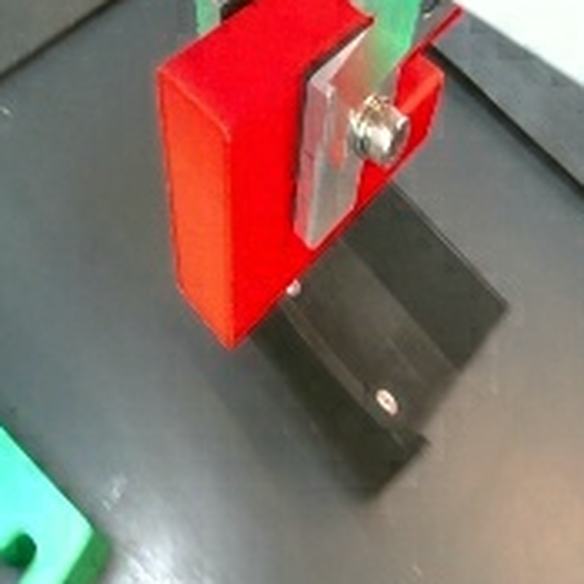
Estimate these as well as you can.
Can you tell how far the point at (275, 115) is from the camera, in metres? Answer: 0.117 metres.
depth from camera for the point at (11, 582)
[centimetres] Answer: 25.1 centimetres.
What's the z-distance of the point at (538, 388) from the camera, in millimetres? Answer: 326 millimetres.
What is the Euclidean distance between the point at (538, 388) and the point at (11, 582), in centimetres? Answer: 30.4 centimetres.
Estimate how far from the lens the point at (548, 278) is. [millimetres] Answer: 355 millimetres.
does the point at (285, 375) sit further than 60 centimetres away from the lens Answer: No.
